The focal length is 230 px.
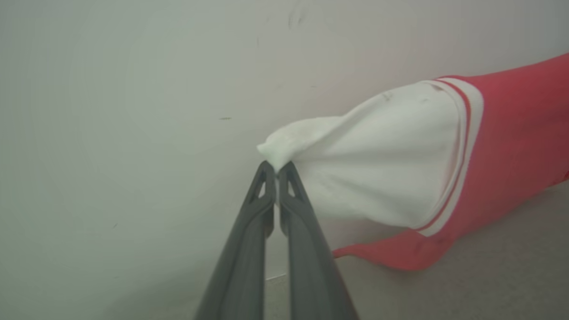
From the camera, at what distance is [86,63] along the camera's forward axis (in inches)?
7.74

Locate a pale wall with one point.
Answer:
[124, 82]

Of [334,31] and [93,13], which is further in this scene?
[334,31]

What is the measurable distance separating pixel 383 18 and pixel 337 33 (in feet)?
0.18

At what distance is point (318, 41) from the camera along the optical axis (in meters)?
0.26

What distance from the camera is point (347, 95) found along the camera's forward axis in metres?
0.29

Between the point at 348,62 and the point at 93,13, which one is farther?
the point at 348,62

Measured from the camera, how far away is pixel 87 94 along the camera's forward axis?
0.20m

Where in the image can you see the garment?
(386, 162)

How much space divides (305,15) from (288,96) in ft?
0.29

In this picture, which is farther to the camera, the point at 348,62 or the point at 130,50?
the point at 348,62

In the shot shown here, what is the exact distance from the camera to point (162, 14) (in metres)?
0.21

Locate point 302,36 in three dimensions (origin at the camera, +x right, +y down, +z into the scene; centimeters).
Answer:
(2.0, -13.7, 25.4)

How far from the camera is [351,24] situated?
0.25 m

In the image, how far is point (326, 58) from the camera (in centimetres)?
26.8

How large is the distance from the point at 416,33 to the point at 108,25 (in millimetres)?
321

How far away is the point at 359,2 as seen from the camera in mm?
244

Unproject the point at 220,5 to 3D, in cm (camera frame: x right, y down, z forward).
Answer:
(-6.6, -16.0, 23.2)

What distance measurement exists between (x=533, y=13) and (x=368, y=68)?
0.22 metres
